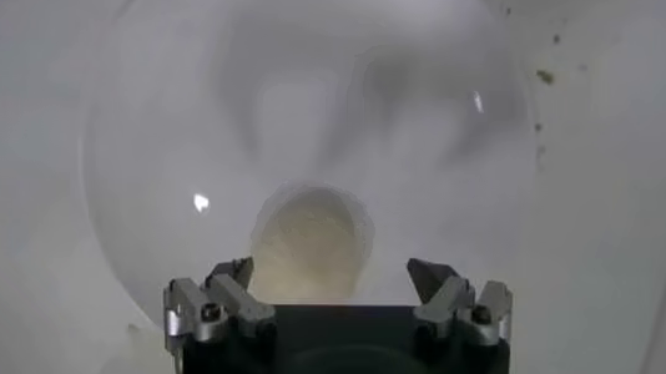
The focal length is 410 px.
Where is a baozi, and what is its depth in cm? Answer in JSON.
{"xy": [308, 242], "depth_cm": 31.1}
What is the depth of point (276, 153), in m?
0.306
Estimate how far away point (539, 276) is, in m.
0.340
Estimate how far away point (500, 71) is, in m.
0.296
